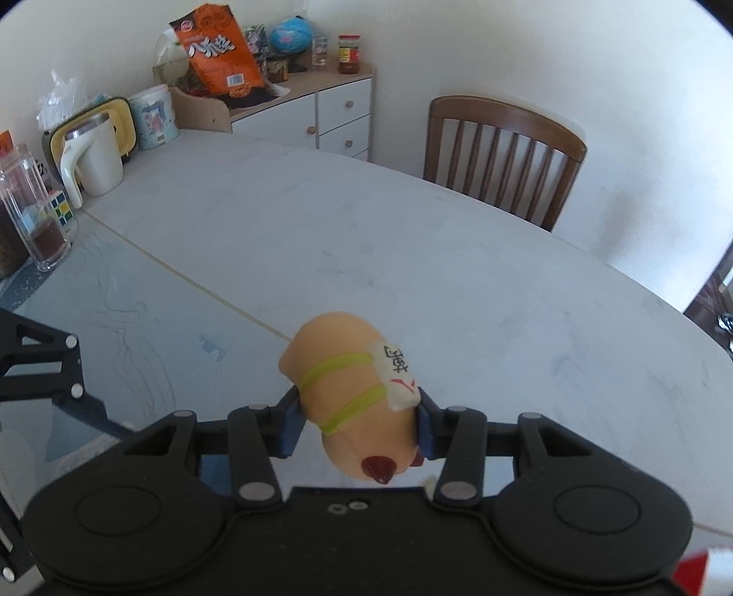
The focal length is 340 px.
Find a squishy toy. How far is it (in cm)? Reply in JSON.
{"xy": [355, 394], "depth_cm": 10.8}
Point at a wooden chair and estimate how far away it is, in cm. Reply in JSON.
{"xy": [502, 156], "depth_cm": 86.4}
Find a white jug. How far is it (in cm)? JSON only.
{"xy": [92, 161], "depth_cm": 38.4}
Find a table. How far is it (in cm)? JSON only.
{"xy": [412, 257], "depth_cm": 33.8}
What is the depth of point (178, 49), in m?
0.540
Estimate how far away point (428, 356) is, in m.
0.264
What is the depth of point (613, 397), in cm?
23.6
